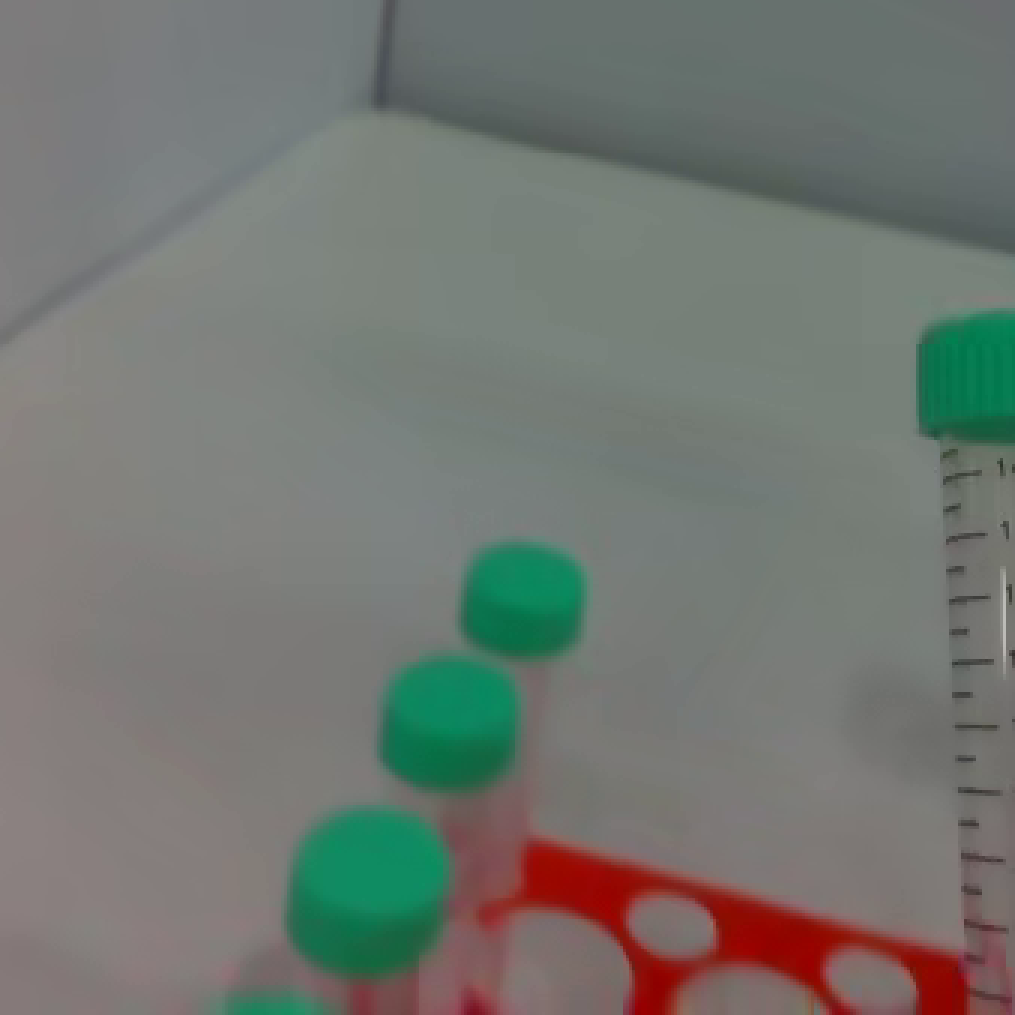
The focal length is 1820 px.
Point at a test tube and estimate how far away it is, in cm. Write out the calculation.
Position in the image: (372, 863)
Opposite edges: (288, 911), (444, 911)
Size in the image = 444 − 288 = 156 px
True size ≈ 2.0 cm
Distance = focal length × true size ÷ size in the image = 1820 × 2.0 ÷ 156 = 23.3 cm
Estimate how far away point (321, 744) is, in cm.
43.3
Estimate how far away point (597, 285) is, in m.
0.695
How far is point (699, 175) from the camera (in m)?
0.828
